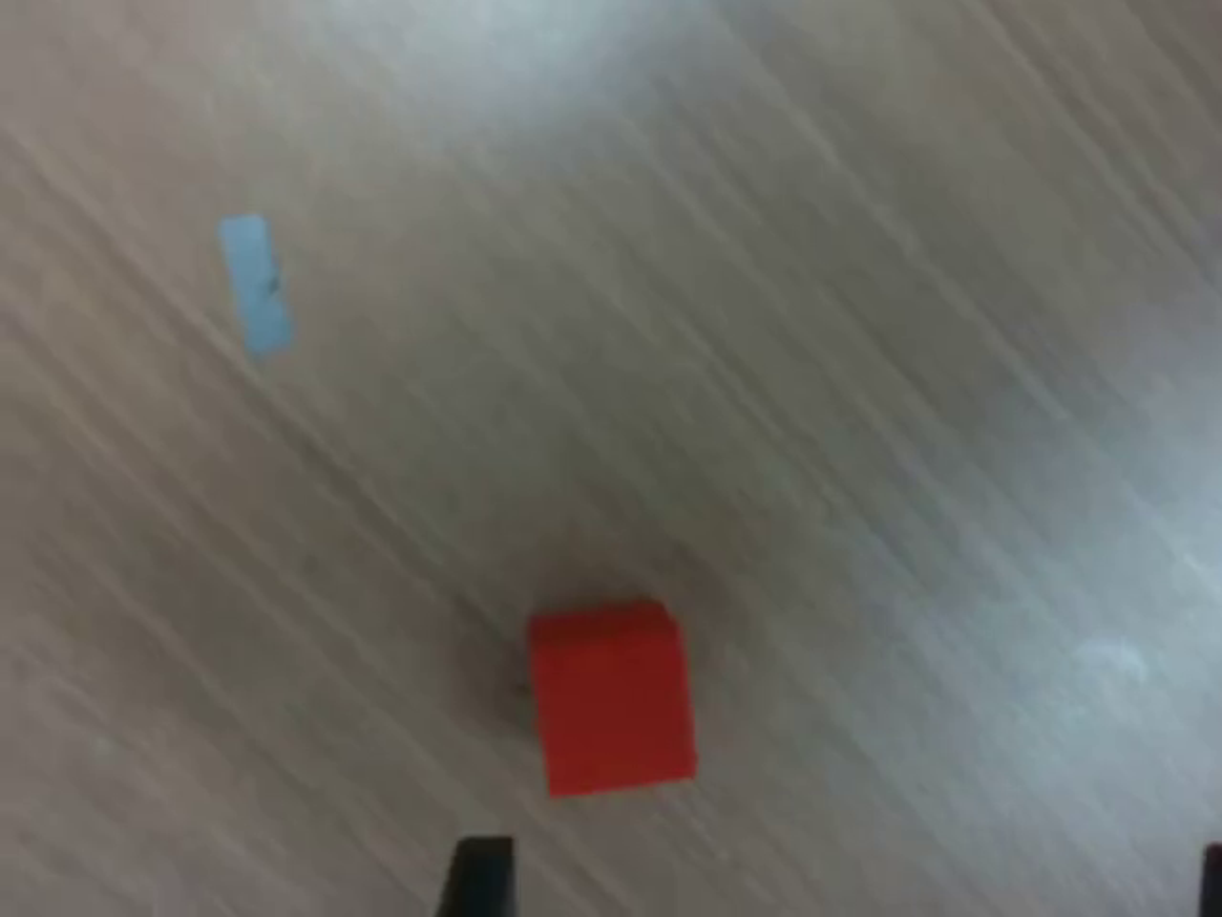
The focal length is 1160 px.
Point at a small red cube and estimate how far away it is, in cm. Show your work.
Pixel: (608, 667)
Opposite edges: (599, 608), (626, 788)
Span in the image = √((626 - 599)² + (788 - 608)²) = 182 px
True span ≈ 3.2 cm
Depth = focal length · true span / span in the image = 1160 · 3.2 / 182 = 20.4 cm
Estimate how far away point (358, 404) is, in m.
0.207
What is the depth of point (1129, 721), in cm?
22.6
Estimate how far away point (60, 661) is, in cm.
20.7
